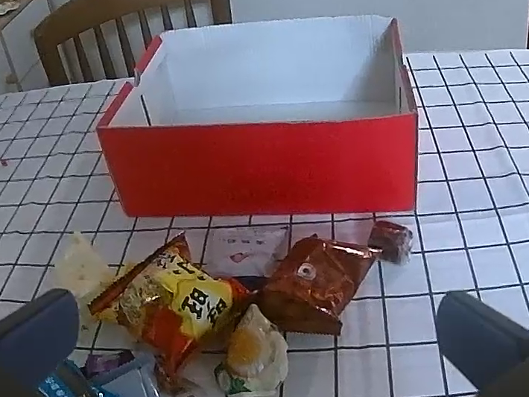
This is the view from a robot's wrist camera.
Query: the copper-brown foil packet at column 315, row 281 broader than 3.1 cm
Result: Yes
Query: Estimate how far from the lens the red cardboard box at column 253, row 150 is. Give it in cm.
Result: 46.9 cm
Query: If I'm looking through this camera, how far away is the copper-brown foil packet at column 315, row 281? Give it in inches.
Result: 15.3 in
